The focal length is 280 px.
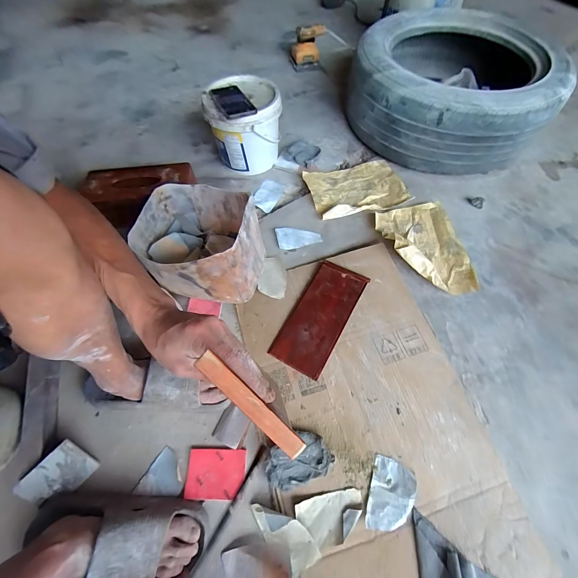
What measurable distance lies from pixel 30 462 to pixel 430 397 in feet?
2.320

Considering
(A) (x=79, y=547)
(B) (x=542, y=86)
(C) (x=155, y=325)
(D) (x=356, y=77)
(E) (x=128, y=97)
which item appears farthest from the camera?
(E) (x=128, y=97)

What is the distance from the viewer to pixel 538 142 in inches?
34.78

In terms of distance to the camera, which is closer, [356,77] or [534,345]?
[534,345]

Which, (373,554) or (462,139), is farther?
(462,139)

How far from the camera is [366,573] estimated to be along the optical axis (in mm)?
425

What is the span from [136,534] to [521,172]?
4.020 feet

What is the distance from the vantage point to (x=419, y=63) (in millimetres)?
999

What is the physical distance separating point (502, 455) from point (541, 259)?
0.475 metres

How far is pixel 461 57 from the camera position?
3.198 feet

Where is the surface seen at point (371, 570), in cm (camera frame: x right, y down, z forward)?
(12.6, 42.8, 42.6)

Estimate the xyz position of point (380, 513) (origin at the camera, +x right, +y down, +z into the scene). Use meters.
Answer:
(0.148, 0.363, 0.453)

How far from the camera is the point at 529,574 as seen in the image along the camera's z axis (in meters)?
0.427

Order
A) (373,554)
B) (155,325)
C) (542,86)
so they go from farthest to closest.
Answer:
(542,86) > (373,554) > (155,325)

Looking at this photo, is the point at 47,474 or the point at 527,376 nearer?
the point at 47,474

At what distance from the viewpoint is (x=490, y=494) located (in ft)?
1.562

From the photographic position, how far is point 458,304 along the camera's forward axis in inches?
25.01

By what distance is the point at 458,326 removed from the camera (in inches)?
24.27

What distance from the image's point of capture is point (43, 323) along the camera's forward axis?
10.68 inches

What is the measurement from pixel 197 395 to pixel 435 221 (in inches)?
27.50

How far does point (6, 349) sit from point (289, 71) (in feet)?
4.082

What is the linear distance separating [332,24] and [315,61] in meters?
0.560

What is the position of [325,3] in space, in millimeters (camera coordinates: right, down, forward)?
(174, -1371, 1348)
